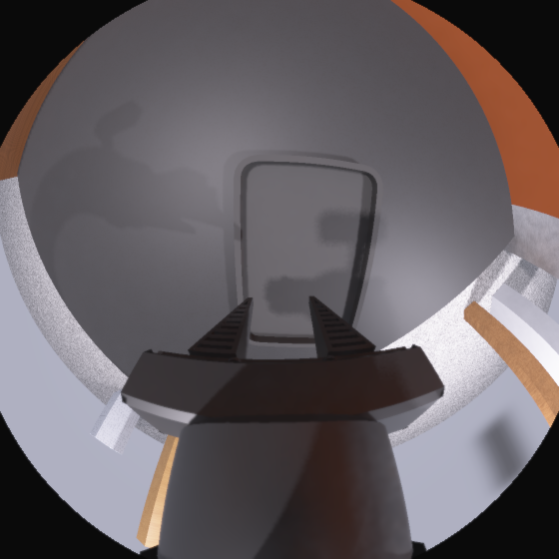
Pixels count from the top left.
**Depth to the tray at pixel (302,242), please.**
Roughly 16.8 centimetres

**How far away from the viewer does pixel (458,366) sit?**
Roughly 121.1 centimetres

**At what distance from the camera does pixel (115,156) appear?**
Roughly 12.9 centimetres

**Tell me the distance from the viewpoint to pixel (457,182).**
Roughly 13.2 centimetres

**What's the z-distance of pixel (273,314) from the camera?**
Roughly 20.0 centimetres

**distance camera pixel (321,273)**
Roughly 17.9 centimetres

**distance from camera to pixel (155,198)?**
Roughly 15.3 centimetres

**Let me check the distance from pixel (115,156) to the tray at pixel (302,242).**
Roughly 23.8 centimetres

